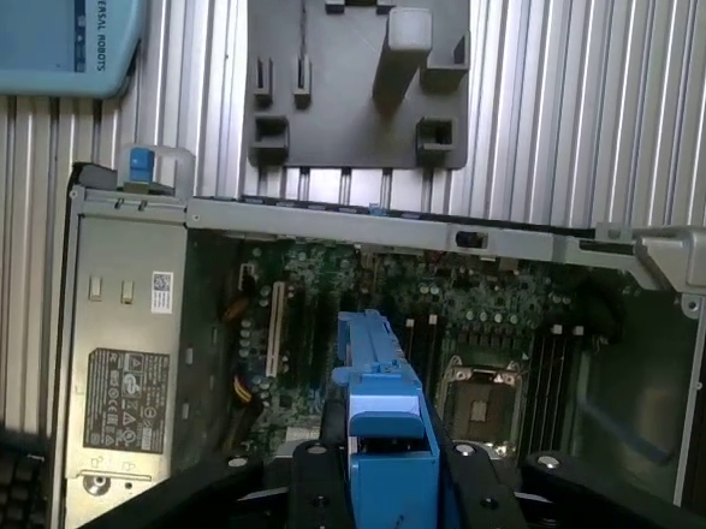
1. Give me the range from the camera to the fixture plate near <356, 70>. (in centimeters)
44.0 centimeters
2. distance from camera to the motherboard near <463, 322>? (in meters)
0.447 meters
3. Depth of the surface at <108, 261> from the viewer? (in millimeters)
284 millimeters
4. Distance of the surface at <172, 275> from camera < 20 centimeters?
no
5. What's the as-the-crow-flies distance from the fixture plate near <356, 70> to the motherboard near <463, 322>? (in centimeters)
25.6 centimeters
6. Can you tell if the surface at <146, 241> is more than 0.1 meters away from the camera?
yes
